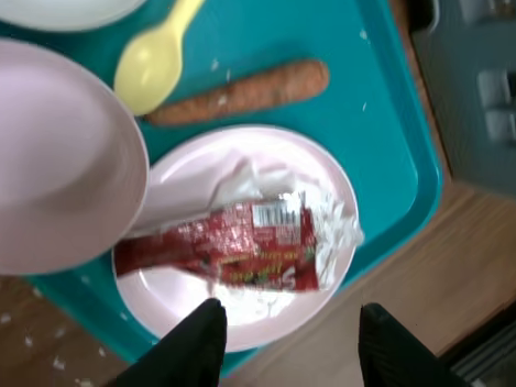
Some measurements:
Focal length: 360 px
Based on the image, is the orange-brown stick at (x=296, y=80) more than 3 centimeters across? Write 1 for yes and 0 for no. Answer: 0
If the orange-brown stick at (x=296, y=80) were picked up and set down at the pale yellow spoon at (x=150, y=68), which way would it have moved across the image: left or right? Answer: left
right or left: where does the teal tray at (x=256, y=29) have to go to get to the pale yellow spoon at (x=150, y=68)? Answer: left
